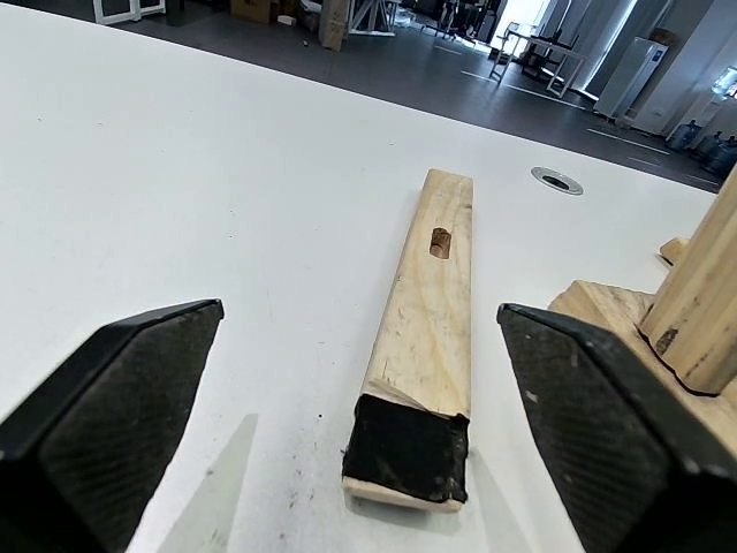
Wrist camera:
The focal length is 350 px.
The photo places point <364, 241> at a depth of 215 millimeters.
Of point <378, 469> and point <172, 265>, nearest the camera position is point <378, 469>.
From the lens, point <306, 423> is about 126 millimeters away.
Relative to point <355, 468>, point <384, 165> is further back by 203 millimeters.
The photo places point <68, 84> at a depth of 263 millimeters.
